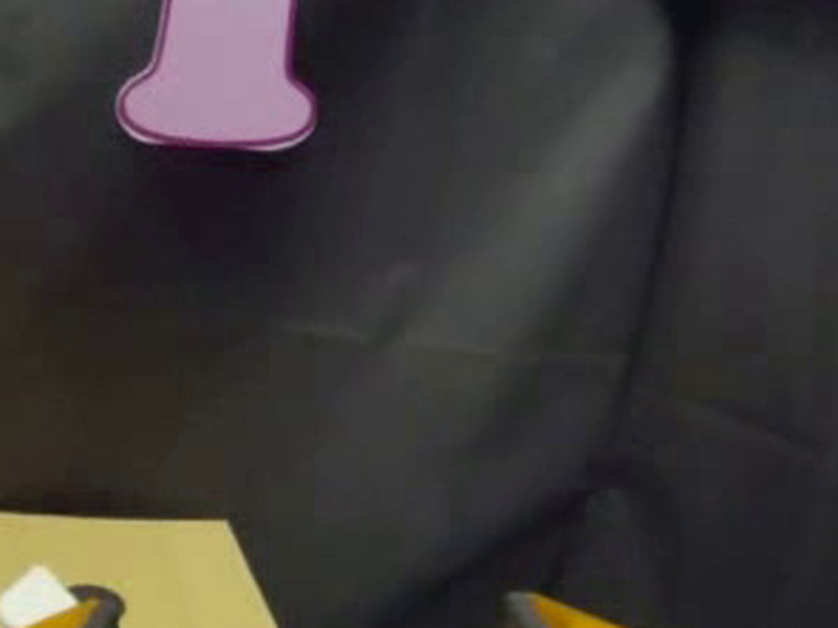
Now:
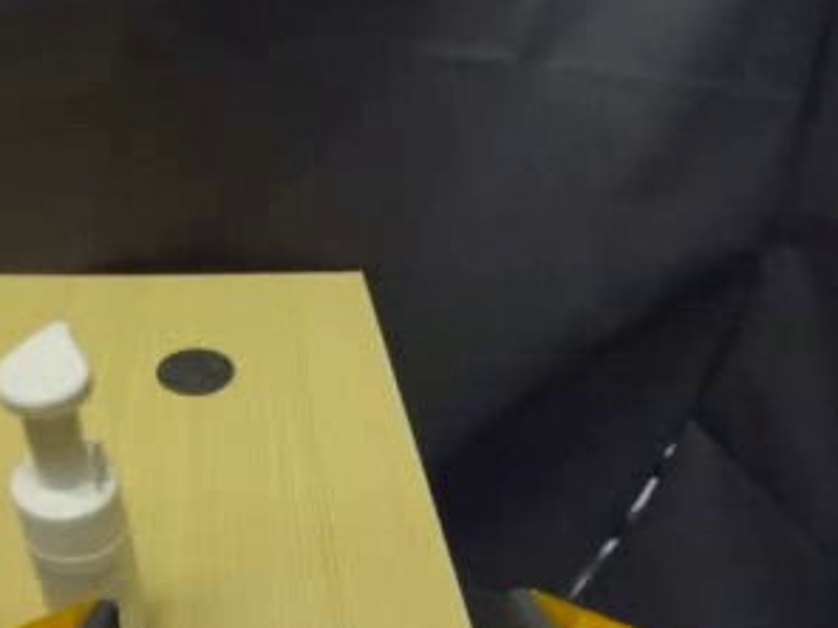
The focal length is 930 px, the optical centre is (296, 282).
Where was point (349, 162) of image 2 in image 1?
[220, 423]
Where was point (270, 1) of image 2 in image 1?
[161, 275]
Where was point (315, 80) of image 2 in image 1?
[195, 348]
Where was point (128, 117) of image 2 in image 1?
[23, 372]
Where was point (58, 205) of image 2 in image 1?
out of view
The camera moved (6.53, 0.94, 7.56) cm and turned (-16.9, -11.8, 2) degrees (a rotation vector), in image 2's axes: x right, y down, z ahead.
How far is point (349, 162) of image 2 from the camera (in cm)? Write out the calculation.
Same point in image 1: (220, 423)
Lens distortion: too large to triangulate
Estimated depth ≈ 80.6 cm
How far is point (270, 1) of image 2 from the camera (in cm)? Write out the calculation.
Same point in image 1: (161, 275)
Lens distortion: too large to triangulate
Estimated depth ≈ 71.9 cm
